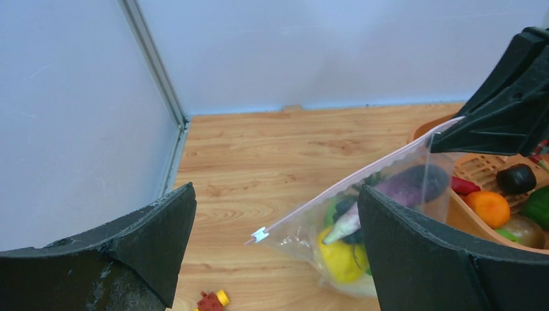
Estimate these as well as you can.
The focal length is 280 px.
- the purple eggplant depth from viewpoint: 274 mm
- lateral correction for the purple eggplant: Right
